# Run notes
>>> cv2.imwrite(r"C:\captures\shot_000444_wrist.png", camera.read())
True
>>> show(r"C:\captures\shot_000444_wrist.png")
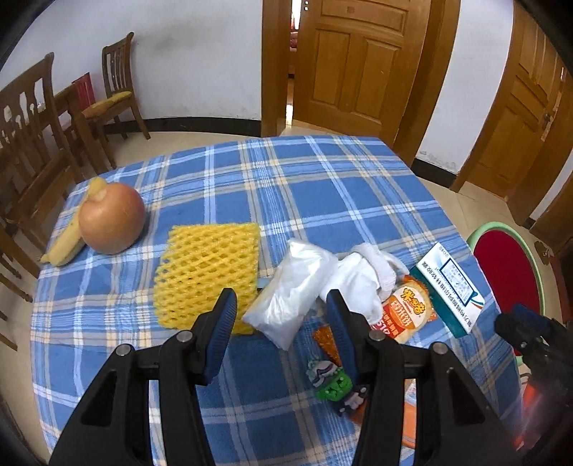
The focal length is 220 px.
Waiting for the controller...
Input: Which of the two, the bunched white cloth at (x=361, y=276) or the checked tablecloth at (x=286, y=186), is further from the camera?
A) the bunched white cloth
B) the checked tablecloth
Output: B) the checked tablecloth
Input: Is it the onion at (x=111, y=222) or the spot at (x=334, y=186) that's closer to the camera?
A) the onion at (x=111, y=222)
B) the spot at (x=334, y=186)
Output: A) the onion at (x=111, y=222)
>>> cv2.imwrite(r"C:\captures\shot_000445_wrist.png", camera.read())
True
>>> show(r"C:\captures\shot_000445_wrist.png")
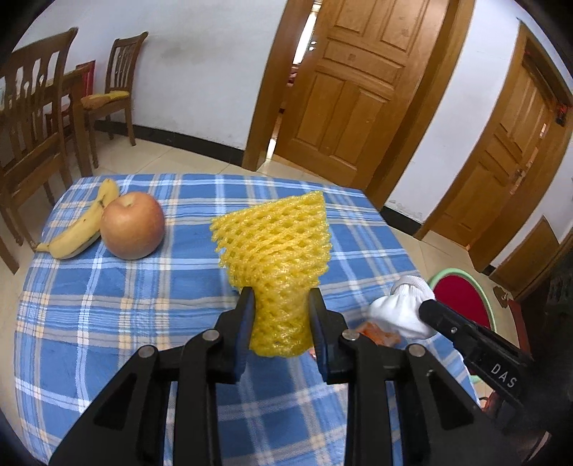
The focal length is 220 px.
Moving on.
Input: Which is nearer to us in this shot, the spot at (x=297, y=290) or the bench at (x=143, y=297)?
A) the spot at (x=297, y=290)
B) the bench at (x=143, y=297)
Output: A) the spot at (x=297, y=290)
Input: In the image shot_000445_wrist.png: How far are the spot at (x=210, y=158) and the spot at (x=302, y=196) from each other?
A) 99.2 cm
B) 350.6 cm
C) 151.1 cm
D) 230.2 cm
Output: C) 151.1 cm
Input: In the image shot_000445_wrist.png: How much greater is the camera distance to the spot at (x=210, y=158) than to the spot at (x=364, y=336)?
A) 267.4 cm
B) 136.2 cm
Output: B) 136.2 cm
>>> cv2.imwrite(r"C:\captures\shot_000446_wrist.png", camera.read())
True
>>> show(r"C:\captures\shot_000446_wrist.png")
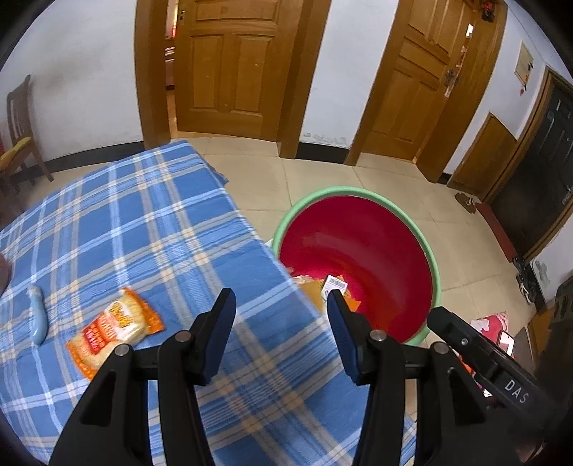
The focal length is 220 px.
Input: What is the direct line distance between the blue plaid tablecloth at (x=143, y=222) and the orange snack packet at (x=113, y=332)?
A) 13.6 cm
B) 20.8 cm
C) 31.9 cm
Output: A) 13.6 cm
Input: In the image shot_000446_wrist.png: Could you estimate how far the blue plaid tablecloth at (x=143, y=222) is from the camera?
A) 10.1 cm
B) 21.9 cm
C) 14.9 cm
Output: B) 21.9 cm
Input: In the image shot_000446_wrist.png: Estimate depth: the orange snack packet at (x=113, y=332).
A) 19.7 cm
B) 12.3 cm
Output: B) 12.3 cm
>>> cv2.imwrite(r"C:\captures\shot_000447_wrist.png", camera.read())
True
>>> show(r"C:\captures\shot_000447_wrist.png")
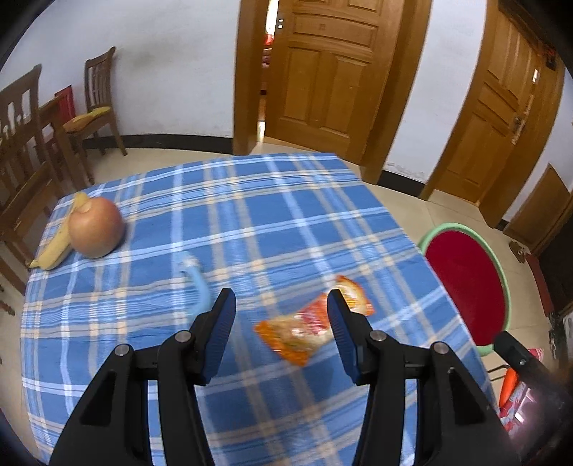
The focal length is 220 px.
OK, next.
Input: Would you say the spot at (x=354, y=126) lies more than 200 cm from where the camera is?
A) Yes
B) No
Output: B) No
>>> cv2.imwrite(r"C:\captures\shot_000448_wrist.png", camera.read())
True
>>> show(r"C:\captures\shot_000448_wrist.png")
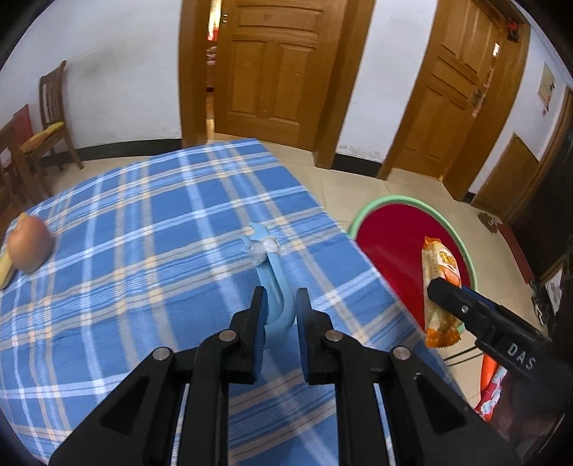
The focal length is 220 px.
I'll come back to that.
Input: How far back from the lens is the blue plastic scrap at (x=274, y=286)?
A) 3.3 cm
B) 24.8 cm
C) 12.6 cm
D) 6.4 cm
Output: C) 12.6 cm
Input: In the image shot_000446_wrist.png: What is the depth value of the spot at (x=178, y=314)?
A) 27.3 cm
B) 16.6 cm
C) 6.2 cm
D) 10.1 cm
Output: B) 16.6 cm
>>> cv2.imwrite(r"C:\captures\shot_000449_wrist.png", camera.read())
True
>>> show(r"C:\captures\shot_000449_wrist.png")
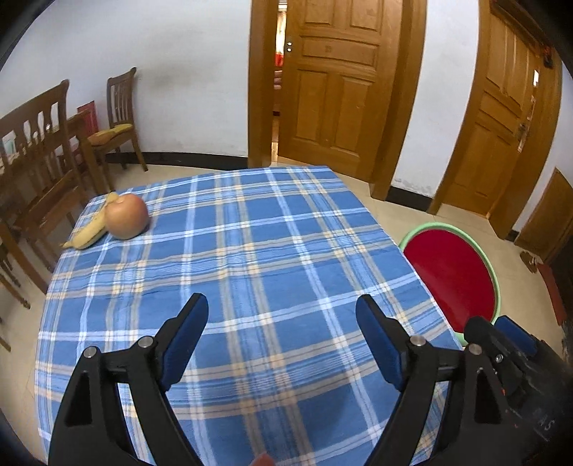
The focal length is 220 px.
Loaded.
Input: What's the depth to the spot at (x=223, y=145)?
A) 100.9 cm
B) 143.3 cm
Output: B) 143.3 cm
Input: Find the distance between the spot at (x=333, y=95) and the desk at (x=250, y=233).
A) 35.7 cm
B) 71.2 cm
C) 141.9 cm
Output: C) 141.9 cm
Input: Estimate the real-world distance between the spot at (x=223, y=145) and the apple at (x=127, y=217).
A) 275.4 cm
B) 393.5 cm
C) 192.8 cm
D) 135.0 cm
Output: D) 135.0 cm
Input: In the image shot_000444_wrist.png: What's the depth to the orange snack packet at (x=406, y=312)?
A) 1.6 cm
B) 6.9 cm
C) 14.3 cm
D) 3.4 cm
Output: C) 14.3 cm
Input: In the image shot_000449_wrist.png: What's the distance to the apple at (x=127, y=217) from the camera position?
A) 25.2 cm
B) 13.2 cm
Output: A) 25.2 cm
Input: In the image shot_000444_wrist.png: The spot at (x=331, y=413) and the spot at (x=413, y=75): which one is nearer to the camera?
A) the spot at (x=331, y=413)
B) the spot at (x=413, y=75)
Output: A) the spot at (x=331, y=413)
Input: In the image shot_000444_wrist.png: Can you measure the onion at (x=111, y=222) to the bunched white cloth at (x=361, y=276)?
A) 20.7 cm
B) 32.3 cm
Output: A) 20.7 cm
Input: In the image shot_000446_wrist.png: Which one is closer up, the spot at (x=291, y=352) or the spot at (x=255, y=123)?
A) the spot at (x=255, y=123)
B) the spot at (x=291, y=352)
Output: B) the spot at (x=291, y=352)
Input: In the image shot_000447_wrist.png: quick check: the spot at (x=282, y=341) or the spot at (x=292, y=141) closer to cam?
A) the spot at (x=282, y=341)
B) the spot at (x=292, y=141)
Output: A) the spot at (x=282, y=341)
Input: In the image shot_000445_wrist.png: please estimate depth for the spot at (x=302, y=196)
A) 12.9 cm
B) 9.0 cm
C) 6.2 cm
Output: A) 12.9 cm
